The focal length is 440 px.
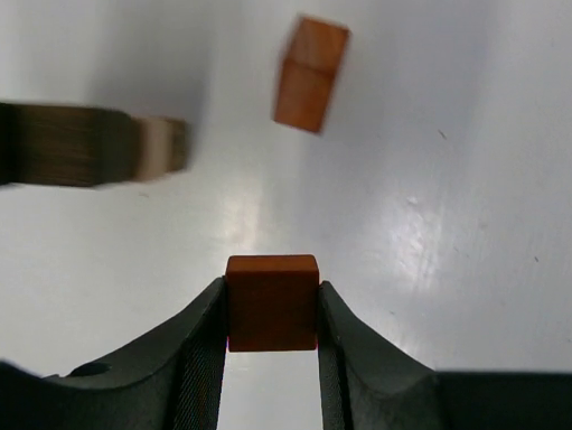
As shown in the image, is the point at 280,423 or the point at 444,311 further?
the point at 280,423

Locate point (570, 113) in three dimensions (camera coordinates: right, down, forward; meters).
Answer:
(0.155, -0.055, 0.238)

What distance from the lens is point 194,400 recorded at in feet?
0.31

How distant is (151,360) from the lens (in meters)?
0.08

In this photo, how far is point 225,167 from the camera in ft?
0.84

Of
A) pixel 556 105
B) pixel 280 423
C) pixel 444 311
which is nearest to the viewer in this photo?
pixel 556 105

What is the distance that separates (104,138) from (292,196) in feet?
0.38

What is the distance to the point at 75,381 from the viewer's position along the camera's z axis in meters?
0.06

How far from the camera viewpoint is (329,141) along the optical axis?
249 millimetres

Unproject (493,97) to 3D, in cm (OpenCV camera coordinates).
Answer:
(11.3, -6.4, 23.9)

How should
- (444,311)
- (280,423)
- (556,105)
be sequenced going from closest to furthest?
(556,105), (444,311), (280,423)

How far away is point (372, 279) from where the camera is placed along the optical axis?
262 mm

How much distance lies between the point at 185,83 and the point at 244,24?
0.05m

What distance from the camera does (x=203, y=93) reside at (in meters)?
0.25

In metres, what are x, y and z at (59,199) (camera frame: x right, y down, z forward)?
(-0.137, -0.009, 0.265)

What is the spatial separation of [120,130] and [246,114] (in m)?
0.08

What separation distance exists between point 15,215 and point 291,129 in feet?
0.58

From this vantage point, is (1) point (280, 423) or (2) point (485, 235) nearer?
(2) point (485, 235)

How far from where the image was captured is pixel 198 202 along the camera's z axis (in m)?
0.26

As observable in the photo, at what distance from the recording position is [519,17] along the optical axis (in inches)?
9.10

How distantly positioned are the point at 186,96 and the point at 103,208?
8.4 centimetres

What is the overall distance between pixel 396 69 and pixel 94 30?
0.551 feet
